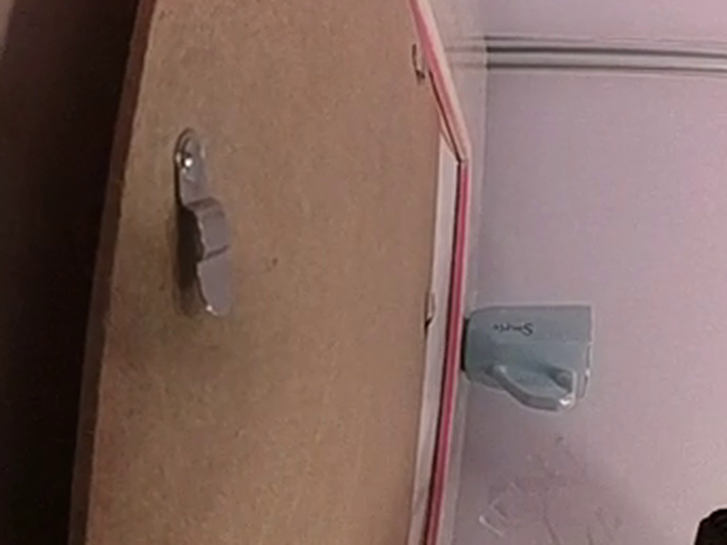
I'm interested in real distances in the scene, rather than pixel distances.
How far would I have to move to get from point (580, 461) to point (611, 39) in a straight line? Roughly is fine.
487mm
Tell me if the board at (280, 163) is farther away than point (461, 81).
nope
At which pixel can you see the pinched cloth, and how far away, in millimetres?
not in view
